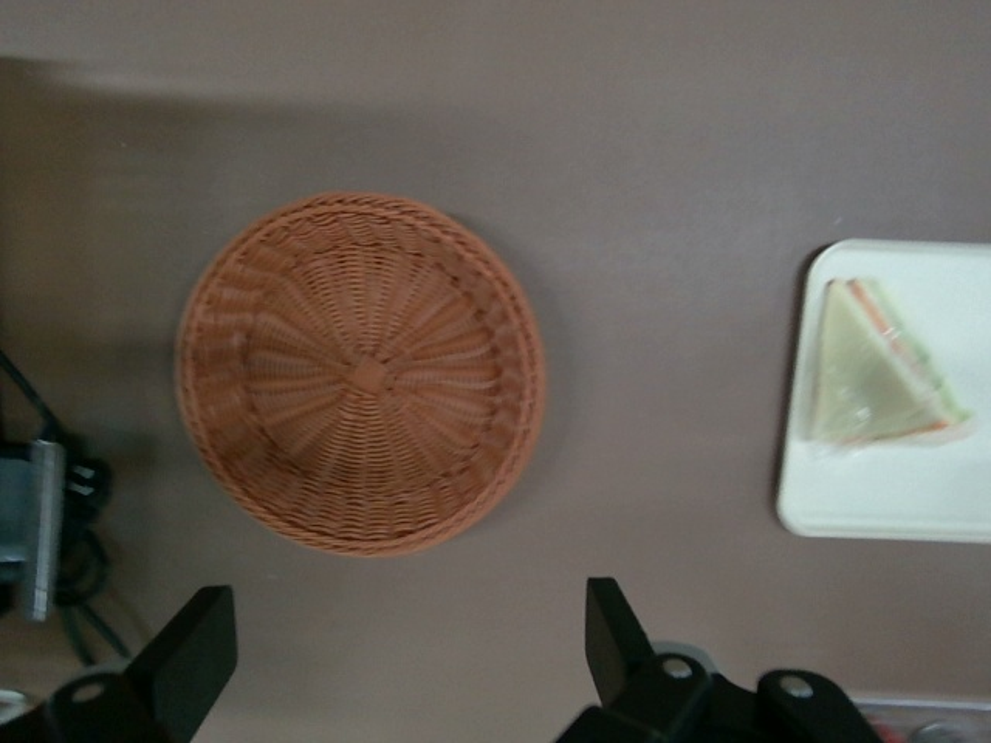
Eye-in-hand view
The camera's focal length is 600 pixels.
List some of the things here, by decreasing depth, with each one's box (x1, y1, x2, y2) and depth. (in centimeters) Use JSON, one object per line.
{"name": "wrapped sandwich", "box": [810, 279, 971, 444], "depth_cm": 53.1}
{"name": "round wicker basket", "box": [178, 193, 545, 556], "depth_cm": 52.0}
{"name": "white tray", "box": [777, 240, 991, 542], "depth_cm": 51.9}

